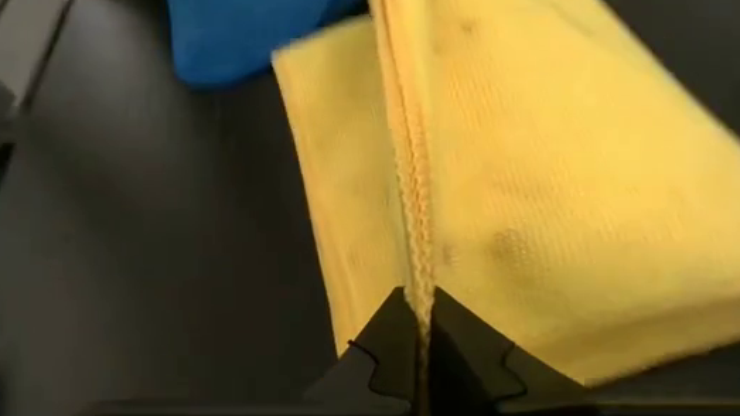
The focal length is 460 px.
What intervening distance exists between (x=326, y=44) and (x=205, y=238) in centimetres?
9.5

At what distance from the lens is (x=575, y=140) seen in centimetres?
13.6

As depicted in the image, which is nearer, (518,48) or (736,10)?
(518,48)

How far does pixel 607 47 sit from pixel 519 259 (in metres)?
0.092

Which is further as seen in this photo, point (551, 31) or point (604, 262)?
point (551, 31)

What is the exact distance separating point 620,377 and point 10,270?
0.236 metres

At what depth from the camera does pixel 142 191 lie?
20.3 centimetres

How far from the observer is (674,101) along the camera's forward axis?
0.469ft

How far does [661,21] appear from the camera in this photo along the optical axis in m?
0.195

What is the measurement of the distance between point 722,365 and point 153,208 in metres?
0.208

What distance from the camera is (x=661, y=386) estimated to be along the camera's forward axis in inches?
4.81

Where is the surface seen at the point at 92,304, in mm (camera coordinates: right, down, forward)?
(-109, 38, 178)

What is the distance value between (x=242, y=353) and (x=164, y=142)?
0.113 meters

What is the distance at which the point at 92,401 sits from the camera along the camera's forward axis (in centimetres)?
15.8

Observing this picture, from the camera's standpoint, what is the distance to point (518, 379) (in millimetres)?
62

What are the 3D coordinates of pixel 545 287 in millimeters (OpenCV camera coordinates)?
(44, 20, 115)

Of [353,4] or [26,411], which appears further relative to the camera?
[353,4]

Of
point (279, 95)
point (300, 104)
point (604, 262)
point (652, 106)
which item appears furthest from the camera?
point (279, 95)

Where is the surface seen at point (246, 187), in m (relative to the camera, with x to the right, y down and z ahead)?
(-0.051, -0.008, 0.193)

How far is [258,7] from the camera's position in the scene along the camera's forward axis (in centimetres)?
24.5

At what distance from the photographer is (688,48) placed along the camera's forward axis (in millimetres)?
185

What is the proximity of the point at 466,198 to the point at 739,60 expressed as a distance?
137 mm

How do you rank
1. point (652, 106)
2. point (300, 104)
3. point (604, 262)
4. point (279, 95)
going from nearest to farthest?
point (604, 262) → point (652, 106) → point (300, 104) → point (279, 95)
